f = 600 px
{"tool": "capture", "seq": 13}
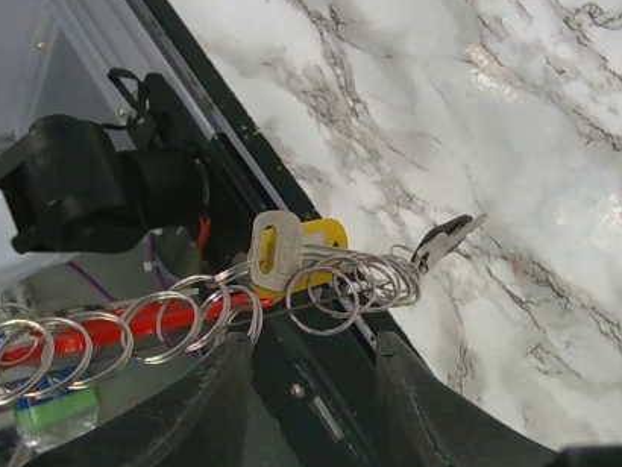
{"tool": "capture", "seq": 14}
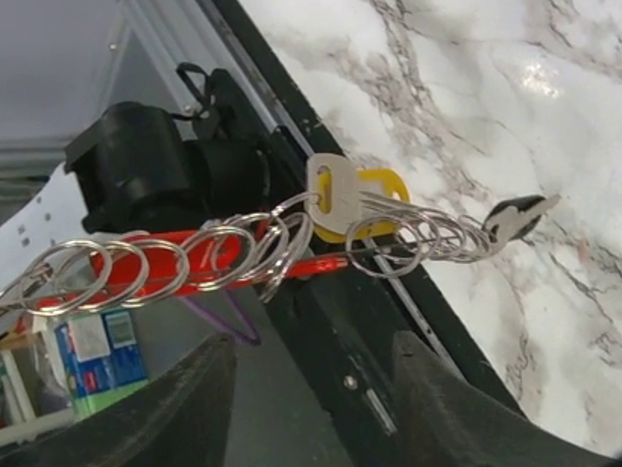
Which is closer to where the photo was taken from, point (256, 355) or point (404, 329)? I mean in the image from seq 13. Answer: Point (404, 329).
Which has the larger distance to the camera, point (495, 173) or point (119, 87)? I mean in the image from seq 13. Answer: That's point (119, 87).
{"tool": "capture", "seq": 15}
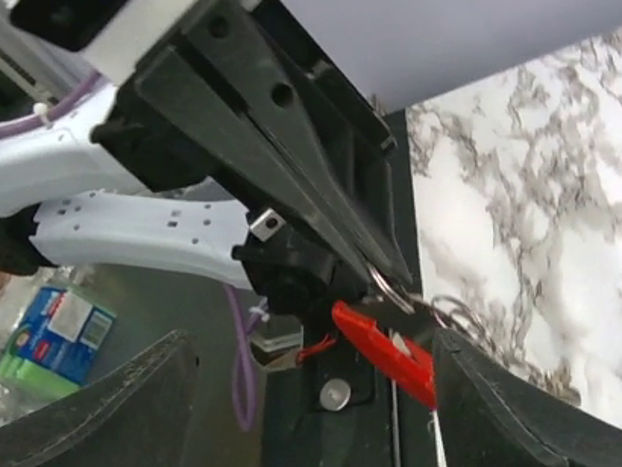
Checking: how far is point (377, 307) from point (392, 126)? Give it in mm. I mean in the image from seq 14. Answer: Roughly 127 millimetres.
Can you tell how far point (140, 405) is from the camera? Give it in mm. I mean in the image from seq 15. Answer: Looks like 104 millimetres.
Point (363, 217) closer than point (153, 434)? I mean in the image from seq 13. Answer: No
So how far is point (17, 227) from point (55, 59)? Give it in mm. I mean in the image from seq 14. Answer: About 297 millimetres, straight-line.
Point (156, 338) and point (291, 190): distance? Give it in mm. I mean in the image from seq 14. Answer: 315 millimetres
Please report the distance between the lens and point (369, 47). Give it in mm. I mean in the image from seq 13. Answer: Estimated at 363 millimetres.
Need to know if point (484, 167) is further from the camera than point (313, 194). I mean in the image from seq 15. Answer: Yes
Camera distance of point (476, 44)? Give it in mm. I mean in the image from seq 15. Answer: It's 674 millimetres away.
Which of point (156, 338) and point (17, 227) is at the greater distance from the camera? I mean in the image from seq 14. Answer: Point (156, 338) is further.
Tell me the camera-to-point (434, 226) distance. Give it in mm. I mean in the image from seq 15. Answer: Depth: 582 millimetres.
